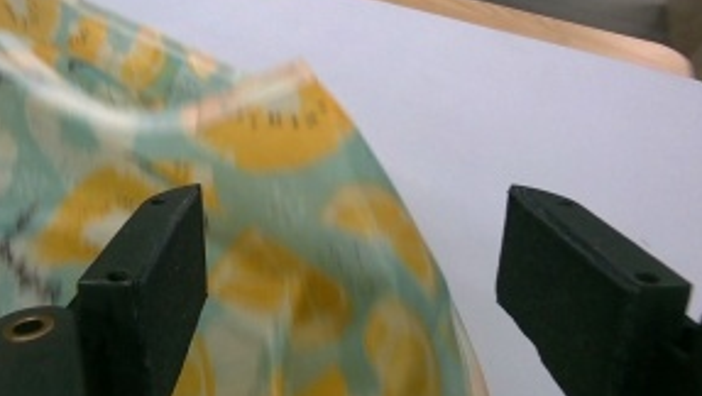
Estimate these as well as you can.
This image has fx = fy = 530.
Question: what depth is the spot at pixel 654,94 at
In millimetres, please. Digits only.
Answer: 361

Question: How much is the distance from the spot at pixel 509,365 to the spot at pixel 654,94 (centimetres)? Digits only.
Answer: 23.6

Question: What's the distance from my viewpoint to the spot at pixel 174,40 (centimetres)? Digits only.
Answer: 34.4

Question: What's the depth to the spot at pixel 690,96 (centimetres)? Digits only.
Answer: 36.4

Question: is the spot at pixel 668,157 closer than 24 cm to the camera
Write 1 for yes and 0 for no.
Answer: 0

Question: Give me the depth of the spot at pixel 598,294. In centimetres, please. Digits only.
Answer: 7.6

